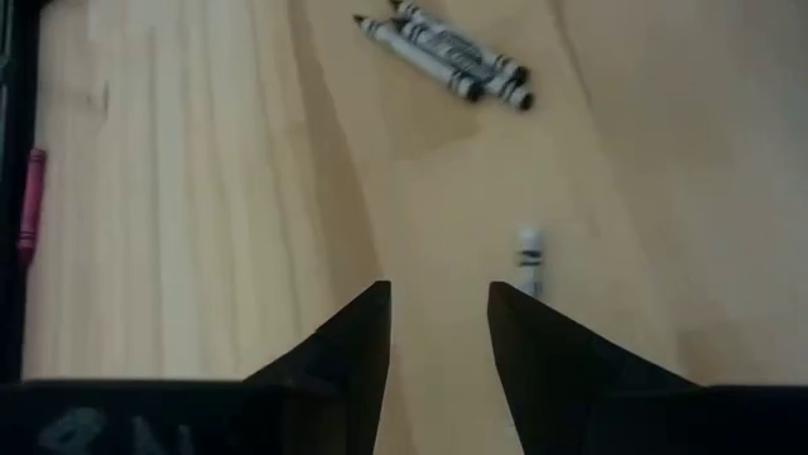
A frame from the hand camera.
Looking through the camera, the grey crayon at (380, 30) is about 21.7 cm away.
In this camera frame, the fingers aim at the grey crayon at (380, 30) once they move up.
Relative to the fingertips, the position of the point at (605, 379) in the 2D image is lower.
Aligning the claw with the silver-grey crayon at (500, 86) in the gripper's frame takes 3.2 cm to the right and 5.4 cm up.
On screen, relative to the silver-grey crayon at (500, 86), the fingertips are lower.
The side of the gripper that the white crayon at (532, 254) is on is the right.
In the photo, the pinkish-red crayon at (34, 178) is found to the left of the gripper.
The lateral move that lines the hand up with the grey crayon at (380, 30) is 2.5 cm to the left.
